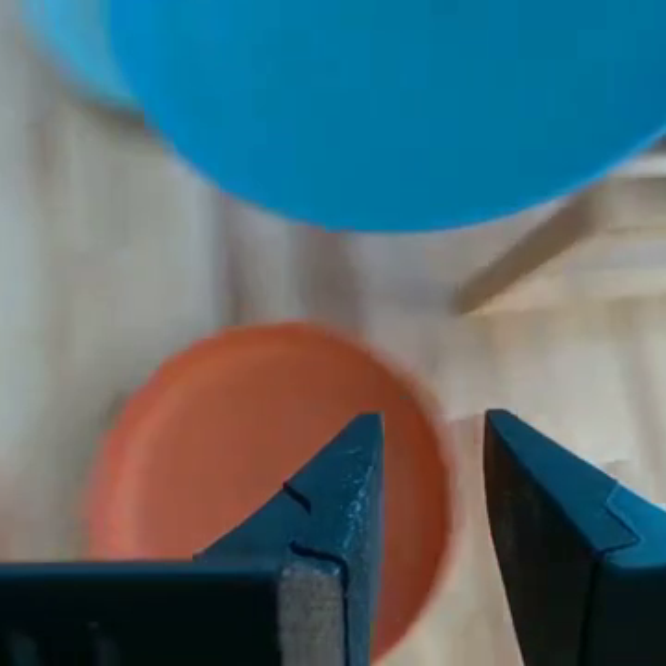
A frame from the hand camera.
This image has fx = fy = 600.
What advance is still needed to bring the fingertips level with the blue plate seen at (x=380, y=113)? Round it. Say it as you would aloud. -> nine centimetres
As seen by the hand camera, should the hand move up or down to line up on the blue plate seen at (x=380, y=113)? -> up
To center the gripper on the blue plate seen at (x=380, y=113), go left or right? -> left
